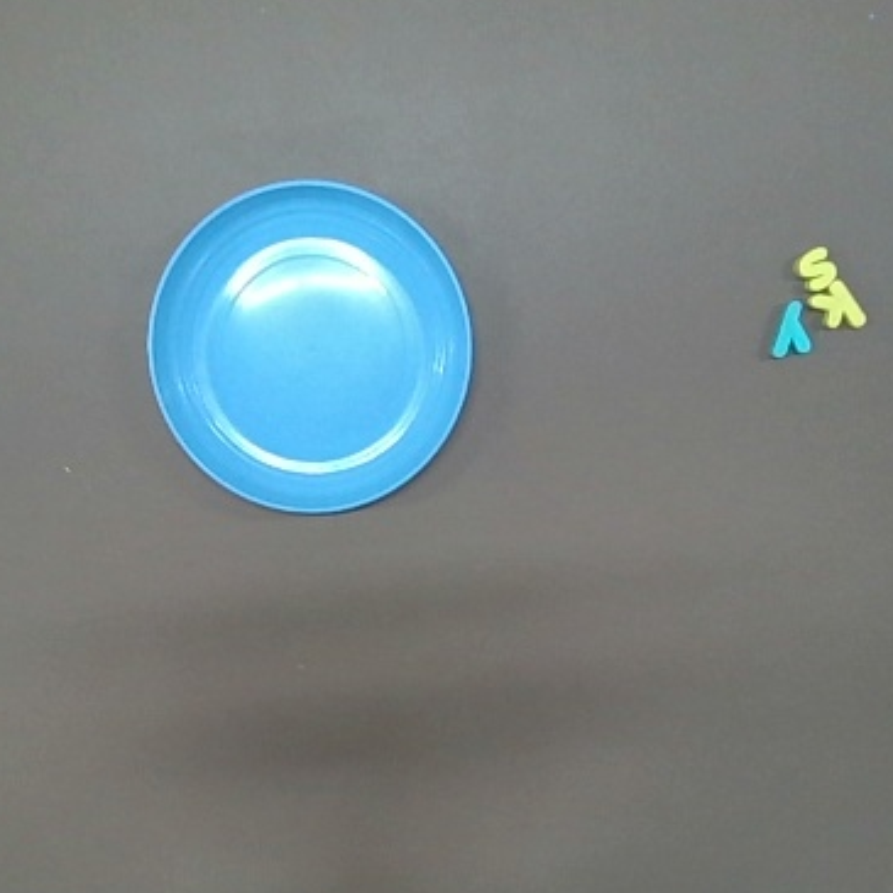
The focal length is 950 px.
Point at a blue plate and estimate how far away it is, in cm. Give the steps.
Position in the image: (307, 331)
Edge pixels: (310, 182), (310, 512)
Size in the image = 512 - 182 = 330 px
Physical size ≈ 19.8 cm
Distance = focal length · physical size / size in the image = 950 · 19.8 / 330 = 57.0 cm
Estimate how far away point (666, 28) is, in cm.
55.0
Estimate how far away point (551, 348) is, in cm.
59.5
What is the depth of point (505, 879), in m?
0.685
